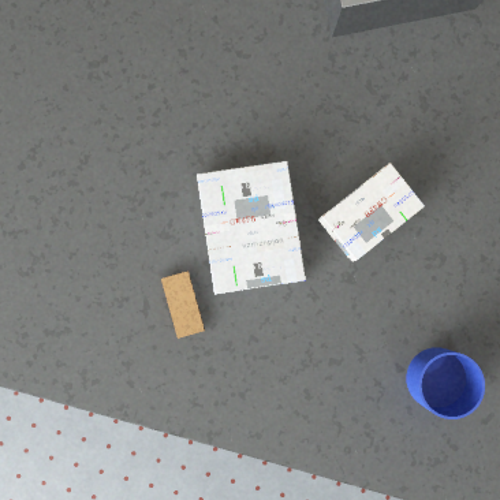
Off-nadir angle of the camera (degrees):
3°
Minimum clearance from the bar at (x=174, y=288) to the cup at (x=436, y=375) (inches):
8.4 inches
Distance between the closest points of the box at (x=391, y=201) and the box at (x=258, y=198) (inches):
1.0 inches
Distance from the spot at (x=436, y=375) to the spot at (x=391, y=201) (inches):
7.3 inches
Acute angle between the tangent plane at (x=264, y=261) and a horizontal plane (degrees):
0°
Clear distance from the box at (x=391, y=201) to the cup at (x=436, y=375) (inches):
4.7 inches
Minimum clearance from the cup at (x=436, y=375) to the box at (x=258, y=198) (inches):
5.5 inches
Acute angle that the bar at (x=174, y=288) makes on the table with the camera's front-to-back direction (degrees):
21°
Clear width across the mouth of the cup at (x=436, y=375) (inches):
2.3 inches
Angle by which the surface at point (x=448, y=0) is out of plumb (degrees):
0°
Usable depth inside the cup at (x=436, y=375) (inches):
2.0 inches
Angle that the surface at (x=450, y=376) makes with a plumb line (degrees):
90°
